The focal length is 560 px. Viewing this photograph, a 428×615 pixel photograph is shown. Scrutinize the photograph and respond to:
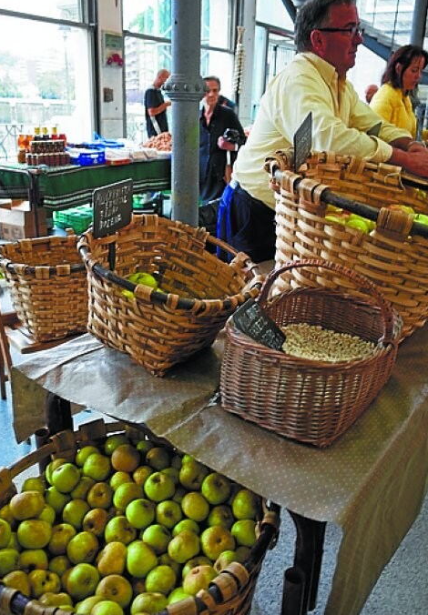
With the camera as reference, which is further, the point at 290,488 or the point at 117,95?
the point at 117,95

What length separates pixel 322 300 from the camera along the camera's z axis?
116cm

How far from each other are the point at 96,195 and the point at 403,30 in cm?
951

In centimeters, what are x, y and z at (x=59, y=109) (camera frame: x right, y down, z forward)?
(-164, -211, 592)

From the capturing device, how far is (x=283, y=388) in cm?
88

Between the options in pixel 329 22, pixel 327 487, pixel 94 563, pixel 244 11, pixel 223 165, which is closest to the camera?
pixel 327 487

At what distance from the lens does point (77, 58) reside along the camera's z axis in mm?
5879

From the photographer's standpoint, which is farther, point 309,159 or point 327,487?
point 309,159

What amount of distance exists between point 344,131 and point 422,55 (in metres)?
2.22

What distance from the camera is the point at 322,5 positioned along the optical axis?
5.51 feet

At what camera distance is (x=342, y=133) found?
1.33 metres

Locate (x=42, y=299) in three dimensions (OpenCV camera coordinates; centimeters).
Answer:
(-58, -3, 187)

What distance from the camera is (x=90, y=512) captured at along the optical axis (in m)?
1.07

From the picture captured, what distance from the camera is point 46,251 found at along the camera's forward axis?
6.95 feet

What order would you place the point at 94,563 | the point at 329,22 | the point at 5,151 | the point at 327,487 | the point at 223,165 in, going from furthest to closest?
the point at 5,151, the point at 223,165, the point at 329,22, the point at 94,563, the point at 327,487

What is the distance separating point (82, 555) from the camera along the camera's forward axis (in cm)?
101

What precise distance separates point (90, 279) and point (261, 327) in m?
0.35

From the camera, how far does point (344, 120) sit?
1.76 metres

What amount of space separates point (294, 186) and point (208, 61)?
7685mm

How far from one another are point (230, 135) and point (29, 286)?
2477 mm

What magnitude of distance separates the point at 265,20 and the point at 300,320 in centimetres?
852

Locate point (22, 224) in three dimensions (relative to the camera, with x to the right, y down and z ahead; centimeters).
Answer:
(-109, -47, 316)

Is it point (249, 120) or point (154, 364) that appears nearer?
point (154, 364)
